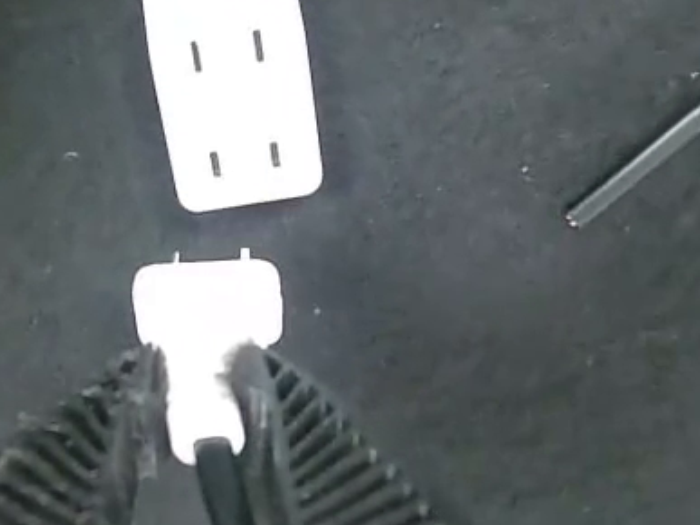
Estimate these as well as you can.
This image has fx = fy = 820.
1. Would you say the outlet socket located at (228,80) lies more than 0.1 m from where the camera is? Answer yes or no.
yes
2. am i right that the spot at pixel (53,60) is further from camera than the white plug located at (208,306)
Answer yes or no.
yes
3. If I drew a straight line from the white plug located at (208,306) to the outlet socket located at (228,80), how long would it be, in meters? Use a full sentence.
The direct distance between the white plug located at (208,306) and the outlet socket located at (228,80) works out to 0.045 m.
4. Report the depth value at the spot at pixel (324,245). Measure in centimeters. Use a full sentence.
Looking through the camera, the spot at pixel (324,245) is about 18.9 cm away.
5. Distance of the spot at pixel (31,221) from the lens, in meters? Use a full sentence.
The camera sees the spot at pixel (31,221) at a depth of 0.179 m.
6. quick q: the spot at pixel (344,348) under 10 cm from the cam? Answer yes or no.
no
